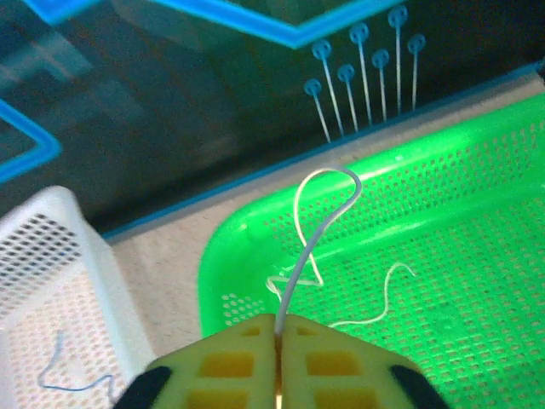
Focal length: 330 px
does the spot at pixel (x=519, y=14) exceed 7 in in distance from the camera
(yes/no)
yes
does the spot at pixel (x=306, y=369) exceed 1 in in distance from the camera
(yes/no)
yes
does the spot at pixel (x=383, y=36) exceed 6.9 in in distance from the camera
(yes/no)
yes
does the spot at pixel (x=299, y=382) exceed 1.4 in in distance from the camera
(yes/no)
yes
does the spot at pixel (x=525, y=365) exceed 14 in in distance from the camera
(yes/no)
no
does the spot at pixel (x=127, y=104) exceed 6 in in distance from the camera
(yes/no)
yes
